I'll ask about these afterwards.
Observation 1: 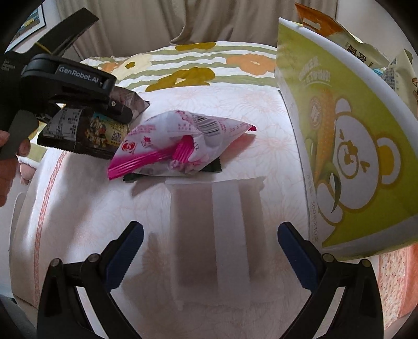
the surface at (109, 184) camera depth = 15.6 cm
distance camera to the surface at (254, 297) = 9.8 cm
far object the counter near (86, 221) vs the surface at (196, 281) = The counter near (86, 221)
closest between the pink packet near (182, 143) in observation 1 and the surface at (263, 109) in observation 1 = The pink packet near (182, 143) in observation 1
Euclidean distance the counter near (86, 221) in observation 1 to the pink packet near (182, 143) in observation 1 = 13.9 cm
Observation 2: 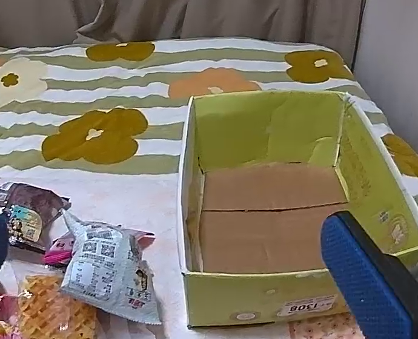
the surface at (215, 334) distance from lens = 40.4 cm
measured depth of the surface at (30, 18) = 149.1 cm
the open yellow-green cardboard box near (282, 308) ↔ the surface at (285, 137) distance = 30.9 cm
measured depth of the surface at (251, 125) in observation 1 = 15.3 cm
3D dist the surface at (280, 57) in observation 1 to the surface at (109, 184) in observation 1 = 28.9 cm
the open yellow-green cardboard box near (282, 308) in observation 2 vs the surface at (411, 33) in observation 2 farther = The surface at (411, 33) in observation 2
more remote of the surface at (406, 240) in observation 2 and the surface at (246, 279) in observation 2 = The surface at (406, 240) in observation 2
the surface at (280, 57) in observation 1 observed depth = 17.2 cm
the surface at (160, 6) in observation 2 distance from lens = 150.4 cm
